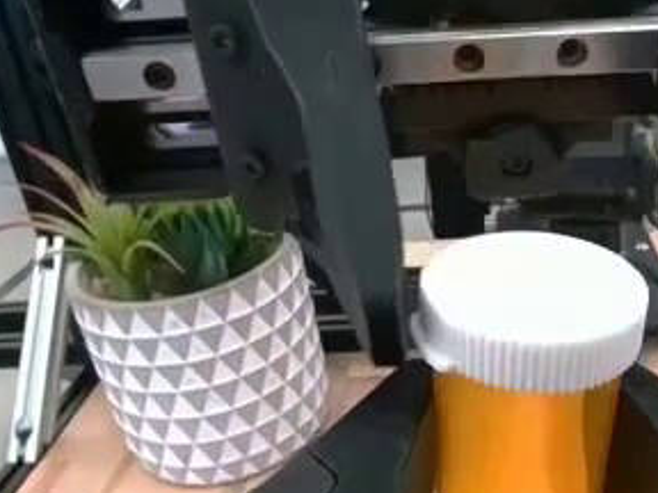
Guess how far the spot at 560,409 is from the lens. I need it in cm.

8.2cm

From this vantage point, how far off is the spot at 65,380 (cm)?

53.9cm

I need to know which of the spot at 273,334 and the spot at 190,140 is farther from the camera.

the spot at 273,334

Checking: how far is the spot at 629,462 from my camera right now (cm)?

8.5cm

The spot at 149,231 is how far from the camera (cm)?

40.0cm

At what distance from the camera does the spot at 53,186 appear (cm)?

52.6cm

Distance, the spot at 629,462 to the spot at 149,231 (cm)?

34.1cm

